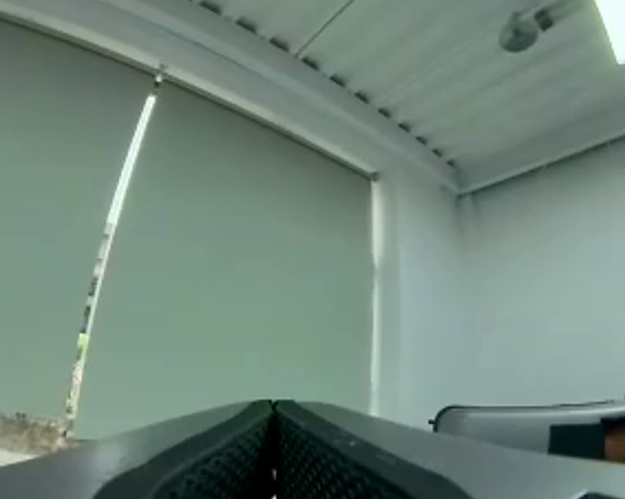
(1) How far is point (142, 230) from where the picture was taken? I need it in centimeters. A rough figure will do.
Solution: 148
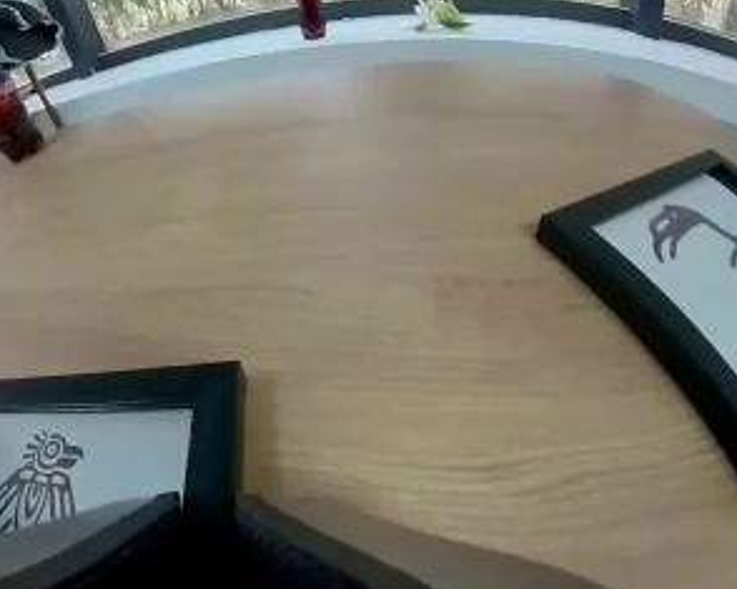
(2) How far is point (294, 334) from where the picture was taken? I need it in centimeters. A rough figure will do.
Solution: 15
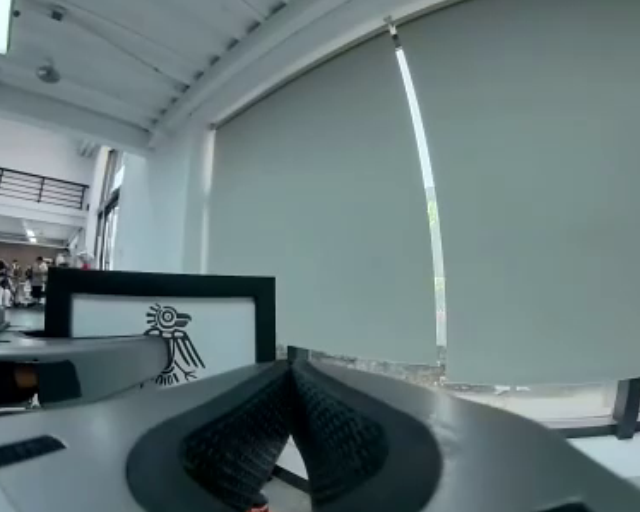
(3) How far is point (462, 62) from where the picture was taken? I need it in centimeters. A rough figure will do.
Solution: 103
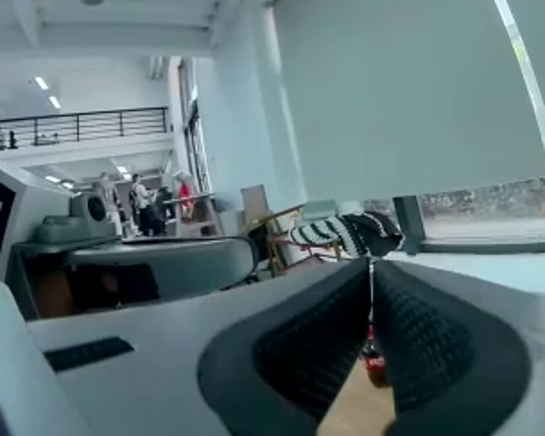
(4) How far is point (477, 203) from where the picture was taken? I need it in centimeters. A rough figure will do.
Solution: 111
